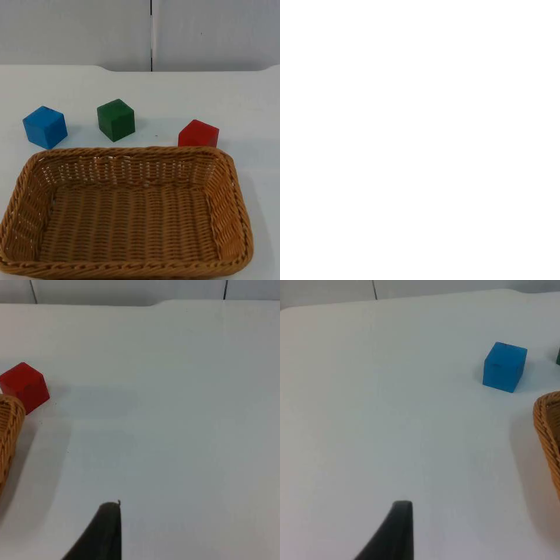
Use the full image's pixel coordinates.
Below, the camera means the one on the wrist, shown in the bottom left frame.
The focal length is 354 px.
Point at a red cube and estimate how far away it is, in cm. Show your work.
Position in the image: (23, 387)
Endpoints: (11, 368), (39, 405)
Apparent size = sqrt((39 - 11)^2 + (405 - 368)^2) = 46 px
Physical size ≈ 6.7 cm
Depth = focal length * physical size / apparent size = 354 * 6.7 / 46 = 51.6 cm
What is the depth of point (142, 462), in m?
0.470
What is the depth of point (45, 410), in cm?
54.1
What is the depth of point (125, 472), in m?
0.461
